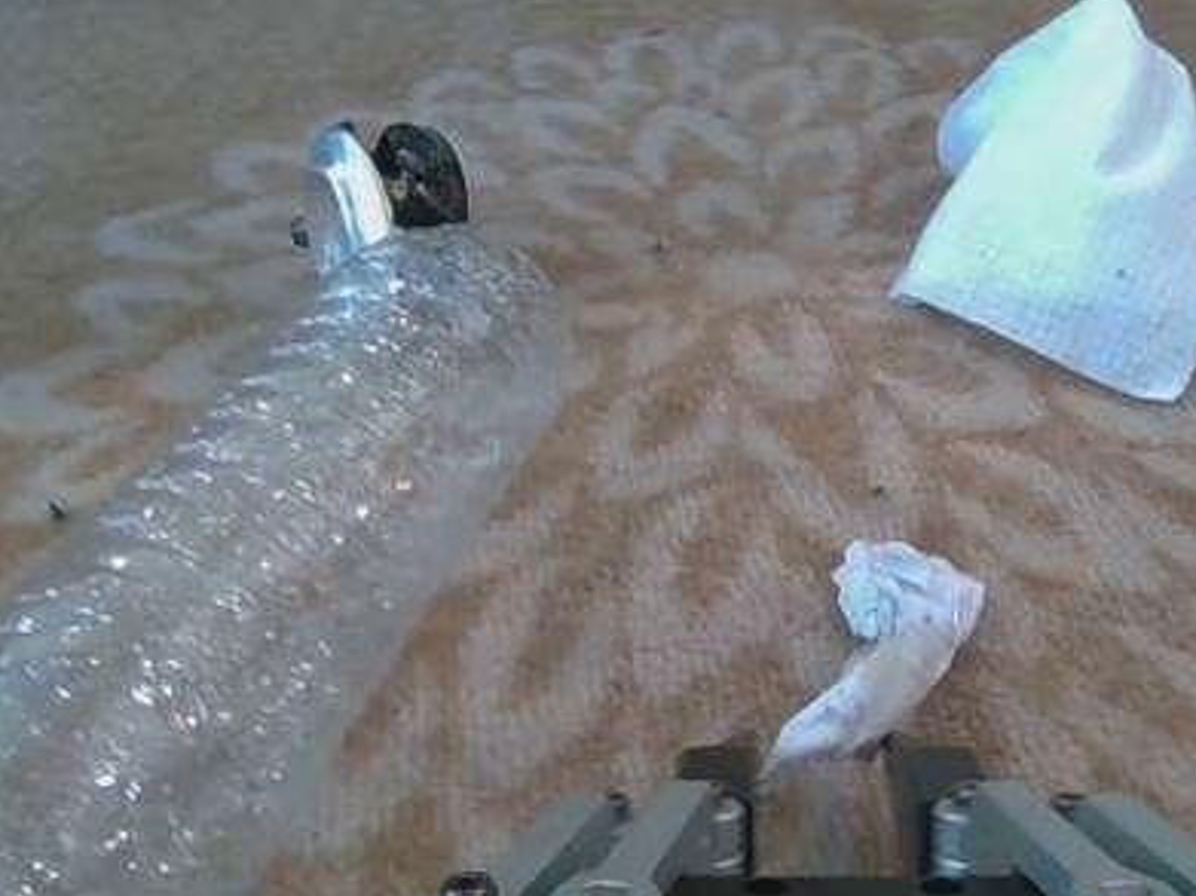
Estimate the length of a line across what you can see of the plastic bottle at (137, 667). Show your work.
True span ≈ 6.7 cm
Opposite edges: (16, 578), (311, 796)
Apparent span = √((311 - 16)² + (796 - 578)²) = 367 px
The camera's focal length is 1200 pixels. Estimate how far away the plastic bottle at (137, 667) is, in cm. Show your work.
Depth = focal length × true span / apparent span = 1200 × 6.7 / 367 = 21.9 cm
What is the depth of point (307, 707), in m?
0.235
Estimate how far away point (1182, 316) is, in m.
0.332
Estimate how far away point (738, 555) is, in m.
0.287
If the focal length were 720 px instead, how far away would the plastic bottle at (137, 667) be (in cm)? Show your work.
Depth = focal length × true span / apparent span = 720 × 6.7 / 367 = 13.1 cm
